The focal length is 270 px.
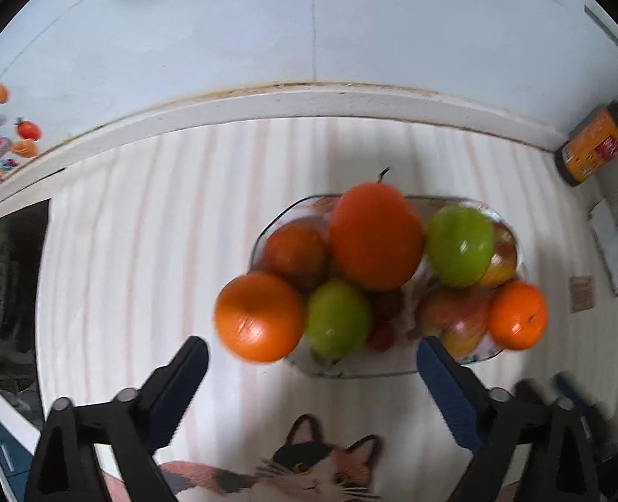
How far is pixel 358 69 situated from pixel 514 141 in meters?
0.261

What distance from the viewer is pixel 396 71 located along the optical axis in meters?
0.235

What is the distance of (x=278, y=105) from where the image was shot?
0.913ft

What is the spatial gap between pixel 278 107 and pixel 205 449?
385mm

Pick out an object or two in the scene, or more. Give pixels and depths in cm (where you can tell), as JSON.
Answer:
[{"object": "big orange fruit", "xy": [376, 238], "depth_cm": 17.7}, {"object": "small orange", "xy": [517, 314], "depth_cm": 16.4}, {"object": "red apple", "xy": [455, 319], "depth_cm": 17.2}, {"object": "raised white ledge", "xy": [310, 103], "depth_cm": 27.8}, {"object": "sauce bottle", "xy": [602, 139]}, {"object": "glass plate", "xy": [354, 369]}]

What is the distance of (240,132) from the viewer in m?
0.296

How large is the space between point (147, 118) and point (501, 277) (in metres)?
0.425

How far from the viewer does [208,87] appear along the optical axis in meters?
0.254

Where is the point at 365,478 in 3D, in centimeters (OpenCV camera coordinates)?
(5.6, 22.7, 19.4)

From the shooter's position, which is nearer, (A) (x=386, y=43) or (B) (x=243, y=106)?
(A) (x=386, y=43)

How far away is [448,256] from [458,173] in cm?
16.6

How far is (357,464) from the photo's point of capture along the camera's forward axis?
0.654 feet

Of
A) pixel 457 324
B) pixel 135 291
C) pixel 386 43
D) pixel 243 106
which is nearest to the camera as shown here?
pixel 457 324

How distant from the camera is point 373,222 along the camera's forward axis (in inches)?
7.03

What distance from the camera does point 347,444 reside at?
0.678 feet

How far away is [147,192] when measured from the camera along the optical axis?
0.282m

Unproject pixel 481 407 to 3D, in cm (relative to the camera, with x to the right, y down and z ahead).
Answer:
(5.3, 4.8, 6.0)

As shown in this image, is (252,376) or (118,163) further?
(118,163)
